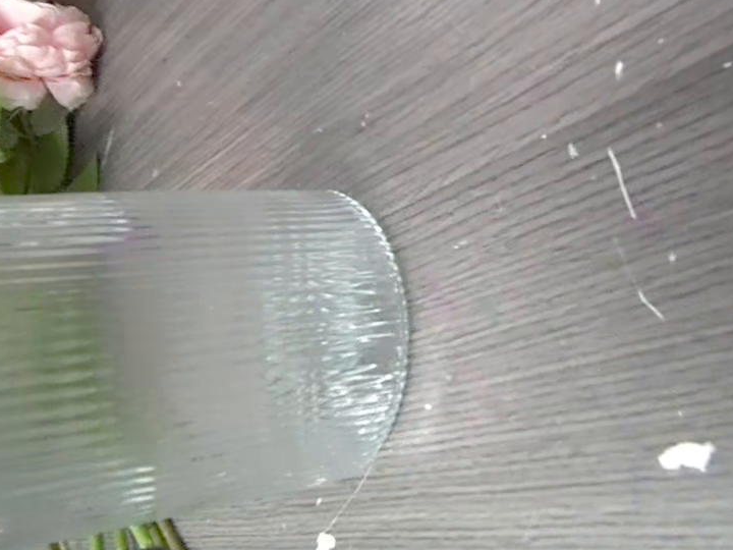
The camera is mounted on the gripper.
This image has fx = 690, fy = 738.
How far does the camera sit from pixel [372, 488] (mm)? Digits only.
219
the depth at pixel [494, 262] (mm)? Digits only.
178
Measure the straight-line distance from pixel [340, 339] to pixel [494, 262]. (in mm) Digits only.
48
